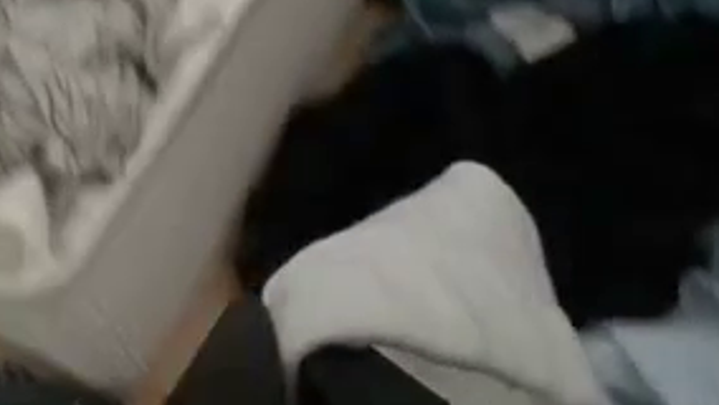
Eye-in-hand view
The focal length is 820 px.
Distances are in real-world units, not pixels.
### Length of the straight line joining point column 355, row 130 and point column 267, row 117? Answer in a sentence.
From point column 355, row 130 to point column 267, row 117 it is 5.8 cm.

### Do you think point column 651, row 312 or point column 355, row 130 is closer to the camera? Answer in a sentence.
Measured from the camera, the closer of point column 651, row 312 and point column 355, row 130 is point column 651, row 312.

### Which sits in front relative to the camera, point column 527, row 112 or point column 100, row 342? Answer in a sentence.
In this photo, of point column 527, row 112 and point column 100, row 342, the one closer to the camera is point column 100, row 342.

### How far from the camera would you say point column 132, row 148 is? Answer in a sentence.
From where the picture was taken, point column 132, row 148 is about 44.2 cm away.

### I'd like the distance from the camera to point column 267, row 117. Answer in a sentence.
Point column 267, row 117 lies at roughly 43.0 cm from the camera.

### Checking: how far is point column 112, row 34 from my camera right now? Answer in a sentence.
The camera depth at point column 112, row 34 is 45.5 cm.

